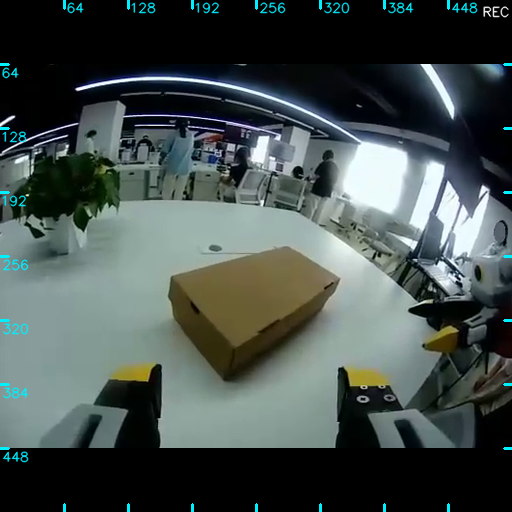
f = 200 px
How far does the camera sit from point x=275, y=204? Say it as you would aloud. three hundred twenty-nine centimetres
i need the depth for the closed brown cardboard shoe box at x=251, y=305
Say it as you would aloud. twenty-seven centimetres
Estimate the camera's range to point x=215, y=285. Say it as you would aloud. thirty centimetres
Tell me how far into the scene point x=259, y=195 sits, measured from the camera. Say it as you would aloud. two hundred eighty-five centimetres
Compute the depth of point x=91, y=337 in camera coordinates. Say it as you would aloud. twenty-four centimetres
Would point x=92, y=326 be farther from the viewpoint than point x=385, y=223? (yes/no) no
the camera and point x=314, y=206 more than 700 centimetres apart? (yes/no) no
